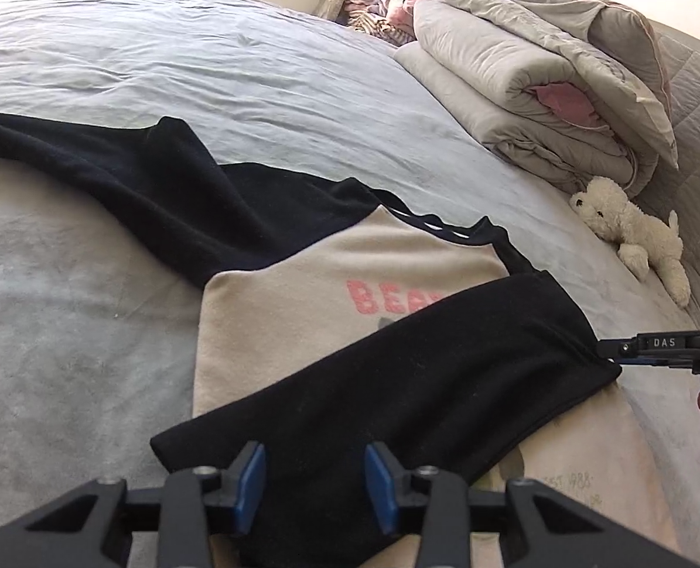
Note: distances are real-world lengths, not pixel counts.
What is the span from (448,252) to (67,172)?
0.30 meters

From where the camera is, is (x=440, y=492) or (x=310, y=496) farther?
(x=310, y=496)

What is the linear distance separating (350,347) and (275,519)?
10.7 cm

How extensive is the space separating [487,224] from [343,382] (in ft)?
0.97

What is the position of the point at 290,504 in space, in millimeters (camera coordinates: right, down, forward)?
(-23, 89, 160)

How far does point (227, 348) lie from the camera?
8.06 inches

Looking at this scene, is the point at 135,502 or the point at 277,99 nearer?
the point at 135,502

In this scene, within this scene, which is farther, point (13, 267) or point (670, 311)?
point (670, 311)

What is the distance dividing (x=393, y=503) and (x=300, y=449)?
0.10 meters

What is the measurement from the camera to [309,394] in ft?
0.67

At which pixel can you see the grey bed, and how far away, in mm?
[27, 346], 162 mm

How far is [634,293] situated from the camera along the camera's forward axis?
2.090 ft

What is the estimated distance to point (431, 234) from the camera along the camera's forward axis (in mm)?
376

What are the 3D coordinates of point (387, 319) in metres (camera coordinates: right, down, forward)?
(0.024, 0.023, 0.284)

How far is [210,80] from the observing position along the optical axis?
490 mm

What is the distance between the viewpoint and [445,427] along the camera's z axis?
0.23 m

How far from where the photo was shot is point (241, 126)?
0.42 m

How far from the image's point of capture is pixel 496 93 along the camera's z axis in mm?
767
